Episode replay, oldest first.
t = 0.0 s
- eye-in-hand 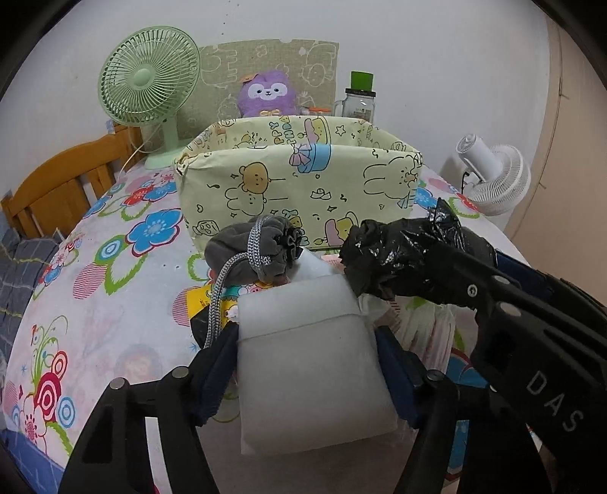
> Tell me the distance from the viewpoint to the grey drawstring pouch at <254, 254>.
I'd say 134 millimetres.
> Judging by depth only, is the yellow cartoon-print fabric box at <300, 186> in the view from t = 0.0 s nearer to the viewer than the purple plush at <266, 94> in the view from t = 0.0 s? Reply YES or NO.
YES
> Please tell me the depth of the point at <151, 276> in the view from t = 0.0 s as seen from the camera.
Approximately 187 millimetres.
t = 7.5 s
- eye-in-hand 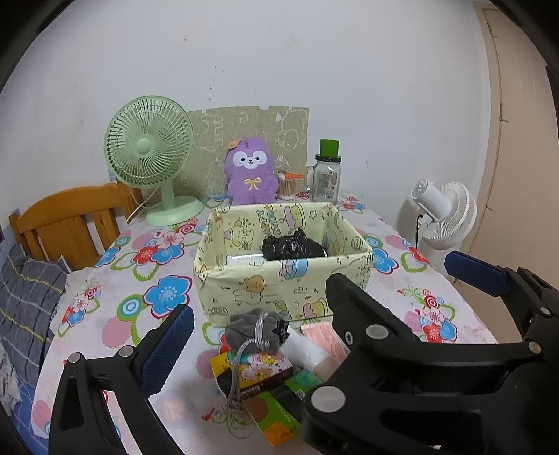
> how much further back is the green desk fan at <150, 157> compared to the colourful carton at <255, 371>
184 millimetres.
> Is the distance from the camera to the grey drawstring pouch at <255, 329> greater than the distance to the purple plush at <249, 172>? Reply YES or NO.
NO
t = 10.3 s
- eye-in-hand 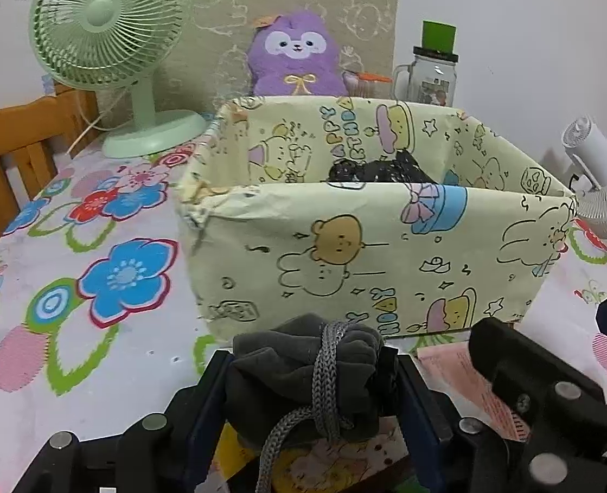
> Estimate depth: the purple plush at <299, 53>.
433 millimetres, roughly.
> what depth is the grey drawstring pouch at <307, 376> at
Around 91 millimetres.
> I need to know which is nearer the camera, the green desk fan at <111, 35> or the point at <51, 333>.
The closer one is the point at <51, 333>.
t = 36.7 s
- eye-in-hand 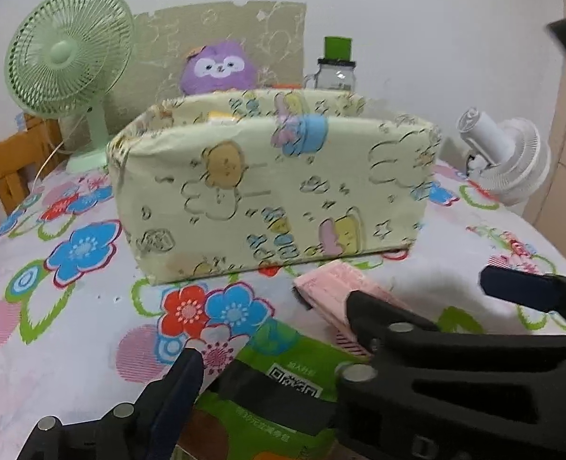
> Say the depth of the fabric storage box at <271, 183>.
Maybe 151 millimetres.
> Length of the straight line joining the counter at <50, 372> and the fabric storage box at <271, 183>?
They're about 172 millimetres apart.
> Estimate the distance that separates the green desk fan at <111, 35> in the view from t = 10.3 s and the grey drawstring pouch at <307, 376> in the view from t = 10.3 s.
About 407 millimetres, straight-line.
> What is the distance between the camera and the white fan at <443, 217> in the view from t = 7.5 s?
Roughly 635 millimetres from the viewpoint.
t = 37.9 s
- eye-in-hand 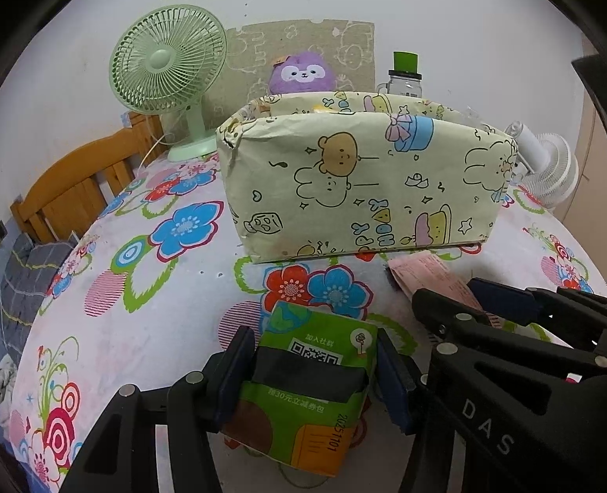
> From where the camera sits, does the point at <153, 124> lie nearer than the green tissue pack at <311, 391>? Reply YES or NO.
NO
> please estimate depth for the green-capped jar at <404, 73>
Roughly 369 millimetres.
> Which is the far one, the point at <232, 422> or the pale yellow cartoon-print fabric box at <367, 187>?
The pale yellow cartoon-print fabric box at <367, 187> is farther.
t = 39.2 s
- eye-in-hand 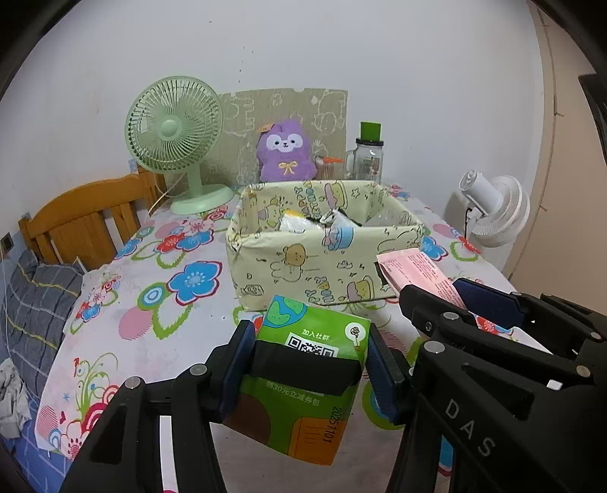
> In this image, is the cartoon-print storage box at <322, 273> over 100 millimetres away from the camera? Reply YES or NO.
YES
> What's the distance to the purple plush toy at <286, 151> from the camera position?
Close to 515 millimetres.
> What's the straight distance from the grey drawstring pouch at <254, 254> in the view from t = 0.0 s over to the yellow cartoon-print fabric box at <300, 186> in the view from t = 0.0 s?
Around 63 millimetres.
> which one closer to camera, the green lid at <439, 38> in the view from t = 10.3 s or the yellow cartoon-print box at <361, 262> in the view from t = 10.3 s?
The yellow cartoon-print box is closer to the camera.
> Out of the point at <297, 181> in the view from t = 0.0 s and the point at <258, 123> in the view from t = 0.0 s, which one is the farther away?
Farther: the point at <258, 123> in the view from t = 0.0 s
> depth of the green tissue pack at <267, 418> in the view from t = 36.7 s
86 millimetres, roughly.
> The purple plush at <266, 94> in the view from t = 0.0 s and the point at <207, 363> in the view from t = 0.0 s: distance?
Somewhere around 544 millimetres.
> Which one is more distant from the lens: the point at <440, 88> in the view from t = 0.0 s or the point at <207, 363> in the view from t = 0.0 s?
Farther: the point at <440, 88> in the view from t = 0.0 s
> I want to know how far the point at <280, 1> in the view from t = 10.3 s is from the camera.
The camera is 460 millimetres from the point at <280, 1> in the view from t = 10.3 s.
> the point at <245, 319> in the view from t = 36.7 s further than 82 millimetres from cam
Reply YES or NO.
YES
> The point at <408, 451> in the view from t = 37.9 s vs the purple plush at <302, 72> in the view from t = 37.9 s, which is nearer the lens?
Closer: the point at <408, 451> in the view from t = 37.9 s
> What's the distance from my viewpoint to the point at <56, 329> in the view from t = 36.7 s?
Roughly 142 millimetres from the viewpoint.
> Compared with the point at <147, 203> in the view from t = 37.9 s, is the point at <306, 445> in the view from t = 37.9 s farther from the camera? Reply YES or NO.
NO
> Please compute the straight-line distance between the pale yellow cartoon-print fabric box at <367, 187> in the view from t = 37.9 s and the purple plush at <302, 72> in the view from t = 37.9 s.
Approximately 436 millimetres.
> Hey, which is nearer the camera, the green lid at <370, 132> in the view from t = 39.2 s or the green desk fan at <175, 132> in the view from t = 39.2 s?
The green desk fan is in front.
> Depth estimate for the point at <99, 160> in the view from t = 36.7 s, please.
I'd say 409 millimetres.
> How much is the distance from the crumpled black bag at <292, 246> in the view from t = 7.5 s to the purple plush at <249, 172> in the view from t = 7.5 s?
~305 millimetres
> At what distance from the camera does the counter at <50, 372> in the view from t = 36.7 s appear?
That's 116 millimetres.
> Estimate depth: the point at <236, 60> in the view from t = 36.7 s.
477 millimetres or so.
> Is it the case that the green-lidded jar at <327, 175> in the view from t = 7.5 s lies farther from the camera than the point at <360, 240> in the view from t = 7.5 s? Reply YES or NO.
YES
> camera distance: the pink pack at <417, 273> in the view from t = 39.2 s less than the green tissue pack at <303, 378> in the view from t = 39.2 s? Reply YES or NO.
NO
